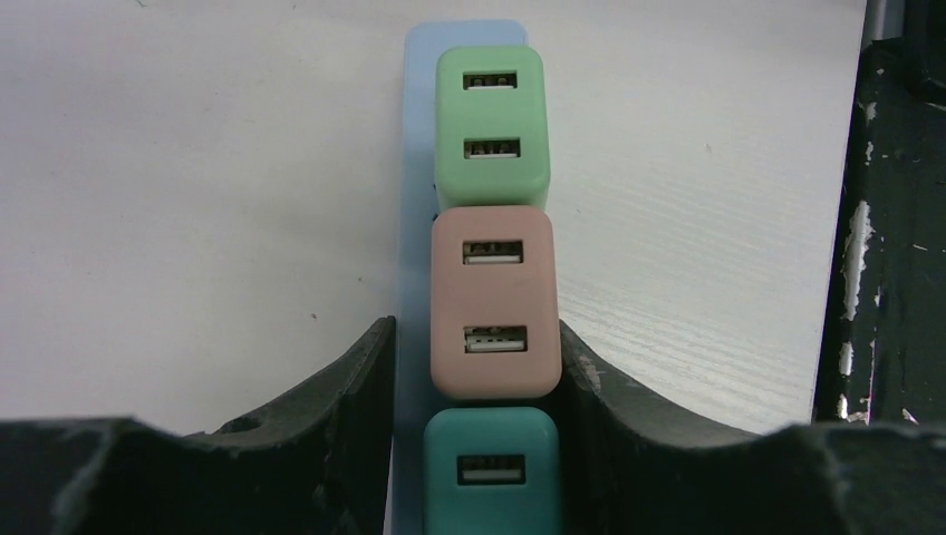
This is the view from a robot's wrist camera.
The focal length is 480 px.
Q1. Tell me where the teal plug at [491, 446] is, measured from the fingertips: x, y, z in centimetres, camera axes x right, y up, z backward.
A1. (0.4, -1.4, 6.0)

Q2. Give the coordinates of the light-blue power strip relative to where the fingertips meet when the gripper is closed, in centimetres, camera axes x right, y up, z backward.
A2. (-1.6, 11.1, -4.2)

